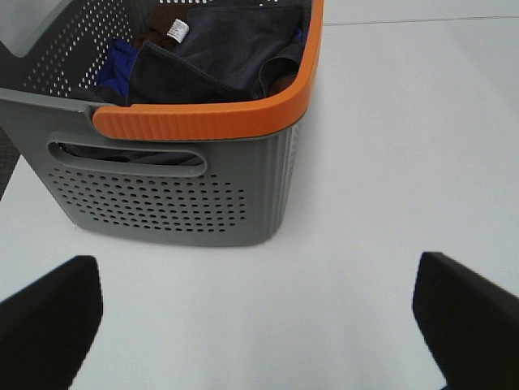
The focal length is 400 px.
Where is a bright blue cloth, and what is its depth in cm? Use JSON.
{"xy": [117, 66], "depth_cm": 50.3}
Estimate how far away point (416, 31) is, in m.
0.68
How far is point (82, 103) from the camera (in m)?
0.26
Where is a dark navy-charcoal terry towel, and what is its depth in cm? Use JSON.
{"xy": [231, 53], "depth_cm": 51.7}
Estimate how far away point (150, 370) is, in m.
0.33
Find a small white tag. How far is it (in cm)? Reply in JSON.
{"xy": [177, 31], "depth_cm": 53.0}
